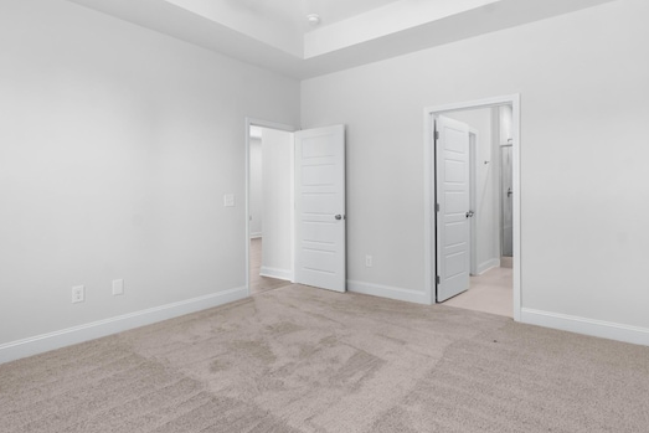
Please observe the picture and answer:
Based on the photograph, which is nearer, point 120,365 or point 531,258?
point 120,365

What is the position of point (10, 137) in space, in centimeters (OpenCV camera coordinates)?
(-224, -57, 274)

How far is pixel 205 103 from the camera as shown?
13.1ft

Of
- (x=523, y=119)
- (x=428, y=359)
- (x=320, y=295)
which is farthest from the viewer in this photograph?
(x=320, y=295)

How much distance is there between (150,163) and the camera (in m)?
3.59

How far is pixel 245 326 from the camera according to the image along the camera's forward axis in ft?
11.5

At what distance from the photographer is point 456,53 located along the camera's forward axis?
3892 mm

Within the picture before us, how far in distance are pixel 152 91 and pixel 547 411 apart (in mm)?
3831

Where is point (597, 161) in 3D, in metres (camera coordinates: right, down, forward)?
(2.22, -0.45, 3.20)

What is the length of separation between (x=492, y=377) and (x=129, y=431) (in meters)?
2.12

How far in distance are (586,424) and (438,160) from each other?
2773 millimetres

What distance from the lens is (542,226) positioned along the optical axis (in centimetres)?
349

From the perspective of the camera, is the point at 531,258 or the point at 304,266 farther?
the point at 304,266

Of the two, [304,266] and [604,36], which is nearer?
[604,36]

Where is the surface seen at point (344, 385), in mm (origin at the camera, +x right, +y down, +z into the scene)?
(121, 1038, 2440)

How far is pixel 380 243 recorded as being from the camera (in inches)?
179

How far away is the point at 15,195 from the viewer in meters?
2.78

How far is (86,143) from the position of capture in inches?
124

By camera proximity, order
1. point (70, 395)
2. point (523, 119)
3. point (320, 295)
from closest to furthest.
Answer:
point (70, 395), point (523, 119), point (320, 295)

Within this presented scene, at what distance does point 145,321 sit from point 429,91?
3.61 m

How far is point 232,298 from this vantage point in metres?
4.35

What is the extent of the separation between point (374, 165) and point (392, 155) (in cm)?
26

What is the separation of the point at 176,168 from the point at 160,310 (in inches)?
54.0
